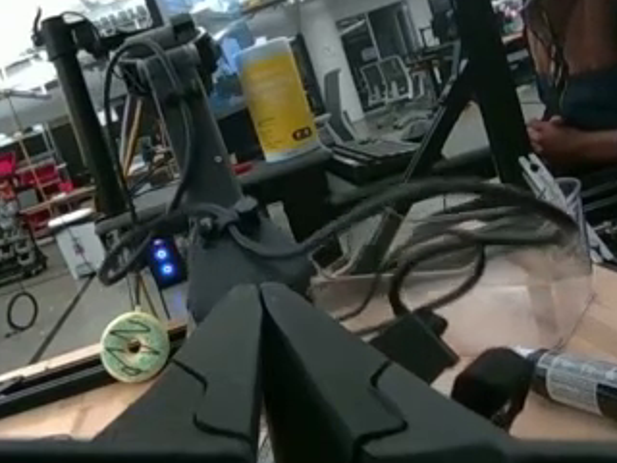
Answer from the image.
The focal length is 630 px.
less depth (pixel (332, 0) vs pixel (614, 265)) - Pixel (614, 265)
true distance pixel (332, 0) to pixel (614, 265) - 473.7 cm
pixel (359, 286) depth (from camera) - 78.1 cm
